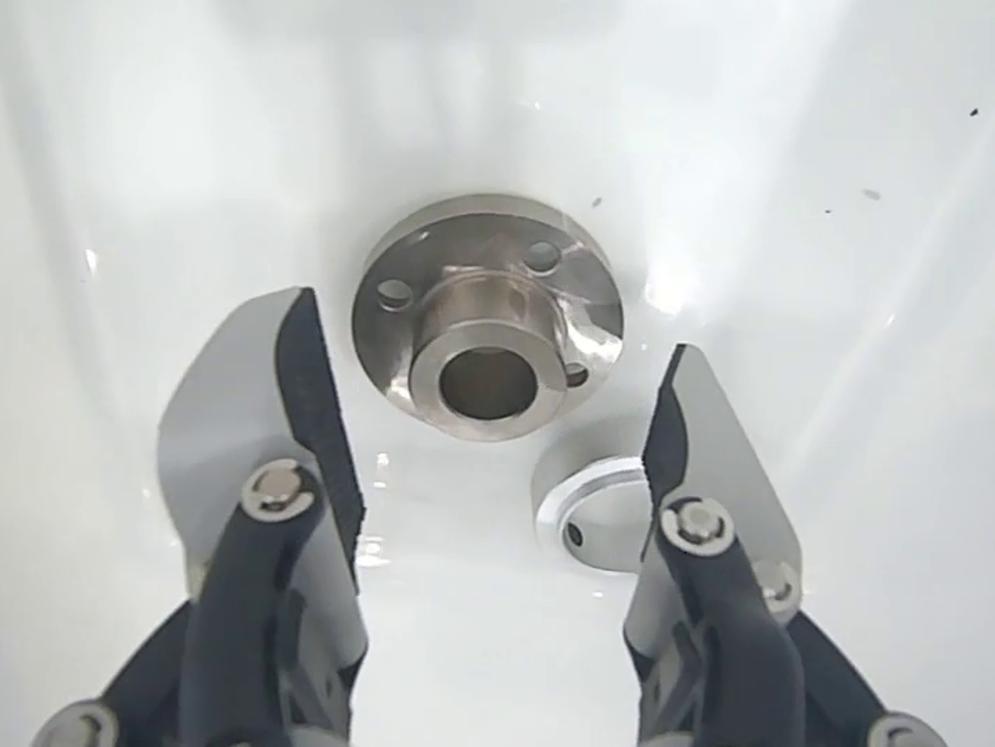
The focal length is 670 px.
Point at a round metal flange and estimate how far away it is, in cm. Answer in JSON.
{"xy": [485, 308], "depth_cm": 12.1}
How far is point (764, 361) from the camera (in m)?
0.153
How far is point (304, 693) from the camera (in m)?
0.073
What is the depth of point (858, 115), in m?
0.119
